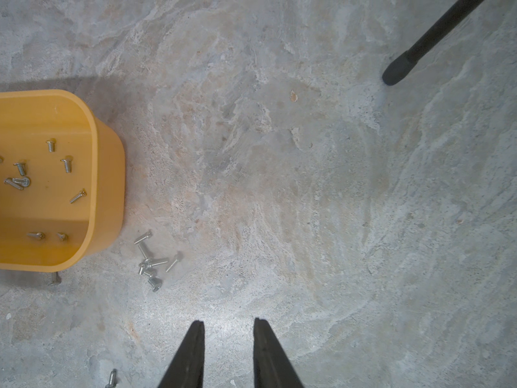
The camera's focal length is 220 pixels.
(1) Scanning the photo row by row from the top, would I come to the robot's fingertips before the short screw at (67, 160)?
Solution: No.
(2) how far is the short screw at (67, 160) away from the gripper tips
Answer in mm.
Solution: 294 mm.
